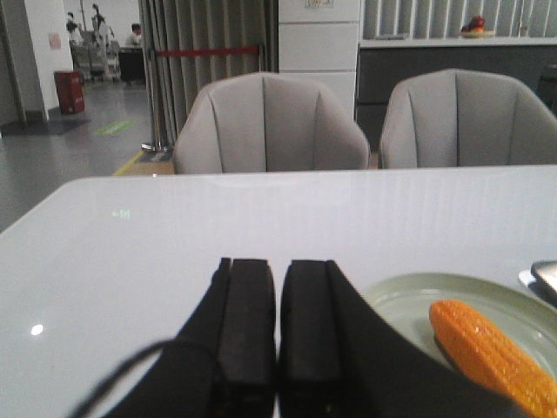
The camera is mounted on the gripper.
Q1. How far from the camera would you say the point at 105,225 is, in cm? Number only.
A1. 64.4

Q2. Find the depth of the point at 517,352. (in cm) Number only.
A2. 31.4

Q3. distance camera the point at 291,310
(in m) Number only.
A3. 0.091

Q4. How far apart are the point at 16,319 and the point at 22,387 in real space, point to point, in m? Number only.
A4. 0.106

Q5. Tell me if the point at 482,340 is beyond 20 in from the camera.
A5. No

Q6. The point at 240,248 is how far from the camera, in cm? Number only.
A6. 57.8

